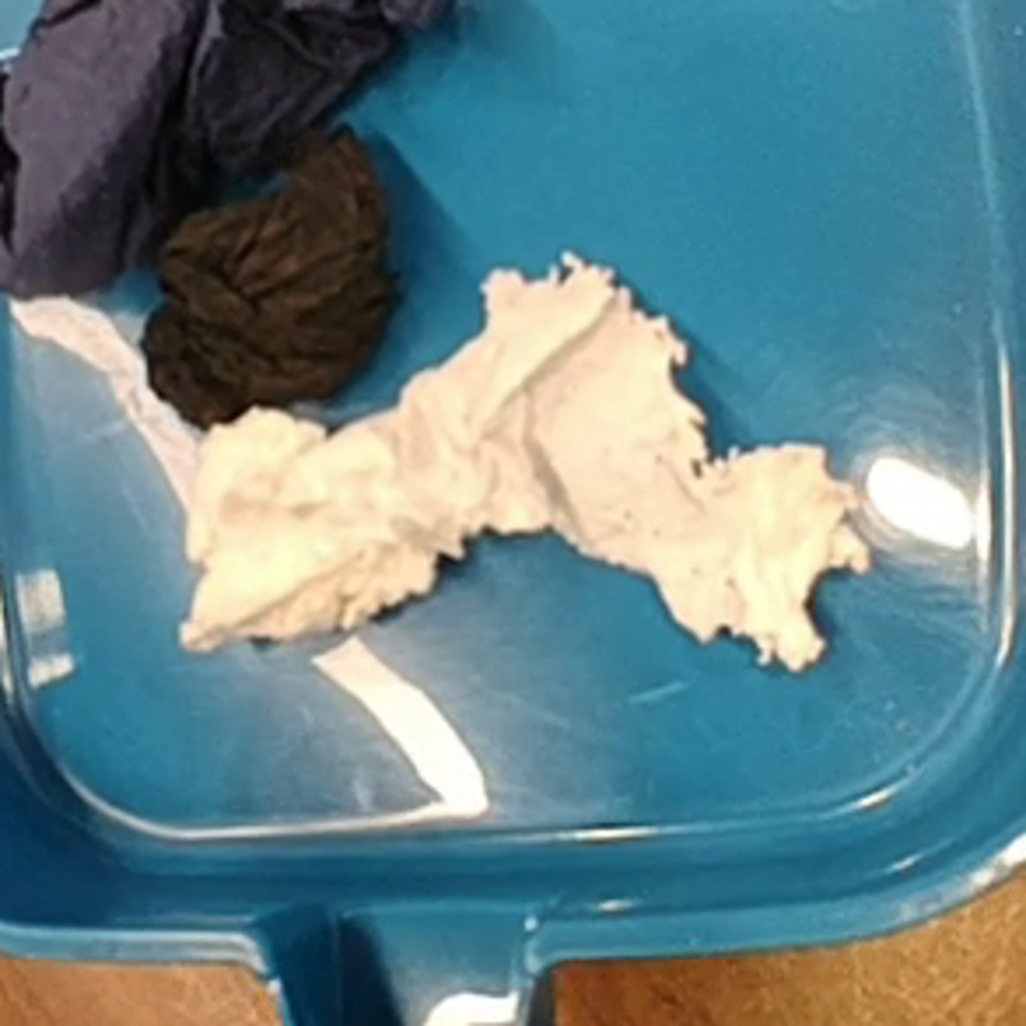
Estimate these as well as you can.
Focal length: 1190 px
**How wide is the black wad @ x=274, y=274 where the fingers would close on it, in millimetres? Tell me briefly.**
The estimated width of the black wad @ x=274, y=274 is 22 mm.

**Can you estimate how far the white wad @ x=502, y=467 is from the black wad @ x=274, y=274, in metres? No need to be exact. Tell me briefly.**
The distance from the black wad @ x=274, y=274 to the white wad @ x=502, y=467 is 0.03 m.

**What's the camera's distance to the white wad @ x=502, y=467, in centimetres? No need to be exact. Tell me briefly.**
The distance between the lens and the white wad @ x=502, y=467 is 10 cm.

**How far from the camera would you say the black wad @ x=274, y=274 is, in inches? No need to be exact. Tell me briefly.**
From the lens, the black wad @ x=274, y=274 is about 4 in away.

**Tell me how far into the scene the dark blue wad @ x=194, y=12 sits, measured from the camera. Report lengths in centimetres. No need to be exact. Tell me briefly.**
Seen from the camera, the dark blue wad @ x=194, y=12 lies at a depth of 10 cm.

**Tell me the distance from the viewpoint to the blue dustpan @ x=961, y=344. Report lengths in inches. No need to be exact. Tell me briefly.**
Measured from the camera, the blue dustpan @ x=961, y=344 is 4 in away.

